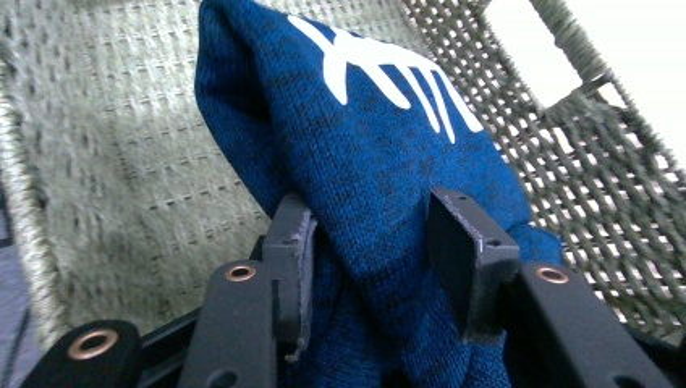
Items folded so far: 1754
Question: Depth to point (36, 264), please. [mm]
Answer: About 96 millimeters.

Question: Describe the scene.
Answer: A black two-fingered gripper is holding a piece of blue knitted fabric with a white design on it. Behind it is a greyish woven basket with an opening in its side.

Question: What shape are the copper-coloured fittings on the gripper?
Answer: Round

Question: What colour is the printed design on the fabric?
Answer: The printed design is white.

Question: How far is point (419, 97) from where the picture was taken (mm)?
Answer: About 143 millimeters.

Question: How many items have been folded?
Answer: 1754 items

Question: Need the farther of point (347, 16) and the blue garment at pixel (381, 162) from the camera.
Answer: Point (347, 16).

